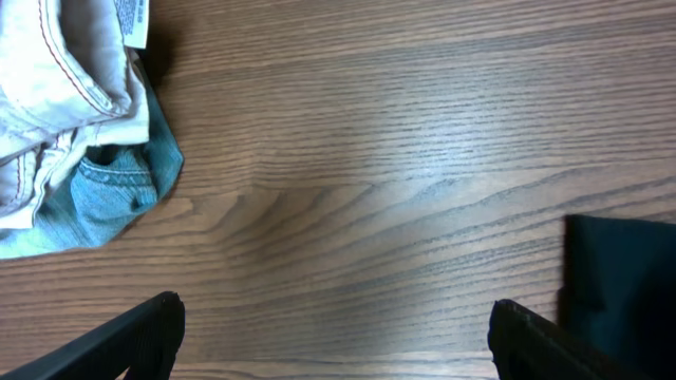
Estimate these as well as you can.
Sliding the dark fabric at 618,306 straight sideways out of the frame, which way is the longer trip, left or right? left
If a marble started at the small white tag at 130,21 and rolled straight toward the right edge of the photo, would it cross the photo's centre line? yes
